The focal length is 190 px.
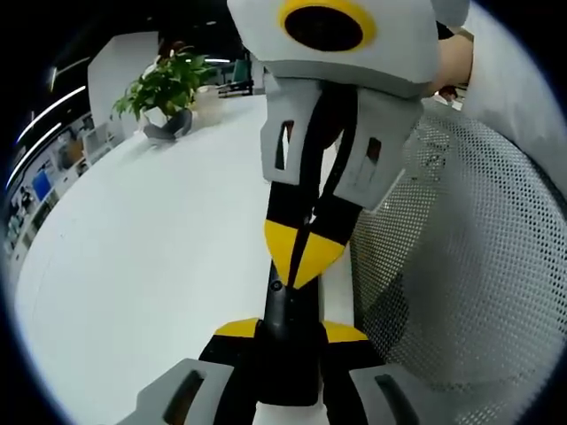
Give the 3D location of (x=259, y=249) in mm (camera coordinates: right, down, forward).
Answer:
(-33, 21, 179)

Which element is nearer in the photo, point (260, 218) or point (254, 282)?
point (254, 282)

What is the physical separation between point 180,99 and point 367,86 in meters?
0.621

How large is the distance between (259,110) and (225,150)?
45.4 cm

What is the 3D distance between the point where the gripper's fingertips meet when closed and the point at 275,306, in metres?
0.016

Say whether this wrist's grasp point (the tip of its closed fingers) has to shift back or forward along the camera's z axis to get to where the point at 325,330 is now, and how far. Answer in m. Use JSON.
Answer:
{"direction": "back", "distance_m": 0.032}

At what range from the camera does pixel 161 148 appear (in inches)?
16.24

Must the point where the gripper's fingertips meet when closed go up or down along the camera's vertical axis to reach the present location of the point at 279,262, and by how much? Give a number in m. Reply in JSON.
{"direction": "up", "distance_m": 0.027}

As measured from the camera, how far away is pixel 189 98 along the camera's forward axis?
0.426 metres

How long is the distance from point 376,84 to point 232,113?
2.508 ft

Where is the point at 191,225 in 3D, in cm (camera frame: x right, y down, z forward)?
(-12.1, -0.3, 20.1)

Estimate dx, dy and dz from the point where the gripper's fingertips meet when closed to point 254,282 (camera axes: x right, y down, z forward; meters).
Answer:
(-0.031, -0.003, 0.030)

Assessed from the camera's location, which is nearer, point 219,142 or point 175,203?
point 175,203

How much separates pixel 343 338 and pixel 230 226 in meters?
0.163

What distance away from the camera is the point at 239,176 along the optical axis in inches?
10.69

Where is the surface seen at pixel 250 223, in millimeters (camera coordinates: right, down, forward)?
(-47, -5, 203)

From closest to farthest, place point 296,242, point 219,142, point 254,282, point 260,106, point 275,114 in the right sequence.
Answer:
1. point 275,114
2. point 296,242
3. point 254,282
4. point 219,142
5. point 260,106

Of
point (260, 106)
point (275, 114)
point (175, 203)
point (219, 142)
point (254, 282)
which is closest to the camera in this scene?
point (275, 114)

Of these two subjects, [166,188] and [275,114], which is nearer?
[275,114]

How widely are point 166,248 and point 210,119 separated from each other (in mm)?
521

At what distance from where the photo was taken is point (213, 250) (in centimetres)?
17.8

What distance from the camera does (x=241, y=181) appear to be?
0.859ft

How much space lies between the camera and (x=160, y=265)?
160 millimetres

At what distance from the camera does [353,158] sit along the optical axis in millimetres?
88

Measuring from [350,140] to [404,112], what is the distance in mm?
35

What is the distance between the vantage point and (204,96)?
1.415 ft

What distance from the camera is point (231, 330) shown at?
84mm
